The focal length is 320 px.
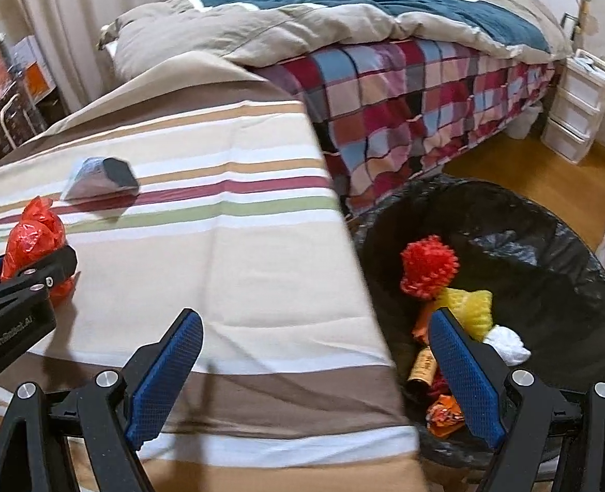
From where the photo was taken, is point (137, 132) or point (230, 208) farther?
point (137, 132)

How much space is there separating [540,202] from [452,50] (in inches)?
33.15

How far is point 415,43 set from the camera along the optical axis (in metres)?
0.516

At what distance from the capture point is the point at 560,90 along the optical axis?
1.055m

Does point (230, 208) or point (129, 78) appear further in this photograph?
point (129, 78)

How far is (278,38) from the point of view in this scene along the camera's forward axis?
37.2cm

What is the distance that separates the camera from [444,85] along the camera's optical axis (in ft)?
2.026

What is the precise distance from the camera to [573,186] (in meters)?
1.091

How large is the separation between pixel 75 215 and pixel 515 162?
1.585 metres

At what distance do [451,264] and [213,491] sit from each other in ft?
0.846

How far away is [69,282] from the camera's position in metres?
0.157

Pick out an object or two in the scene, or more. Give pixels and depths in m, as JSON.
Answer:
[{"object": "plaid blanket", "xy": [419, 112], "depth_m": 0.615}, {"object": "packet", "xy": [100, 178], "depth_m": 0.179}, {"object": "black-lined trash bin", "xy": [548, 230], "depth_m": 0.261}]

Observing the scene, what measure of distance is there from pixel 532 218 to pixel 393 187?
0.447 meters

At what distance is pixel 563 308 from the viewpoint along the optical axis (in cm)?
23.6

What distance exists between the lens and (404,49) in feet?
1.654

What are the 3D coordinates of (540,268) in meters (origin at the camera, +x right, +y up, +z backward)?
(0.244, -0.027, -0.262)

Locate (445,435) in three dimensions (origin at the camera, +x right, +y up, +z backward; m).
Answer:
(0.137, -0.189, -0.250)

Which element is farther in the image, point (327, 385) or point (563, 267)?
point (563, 267)
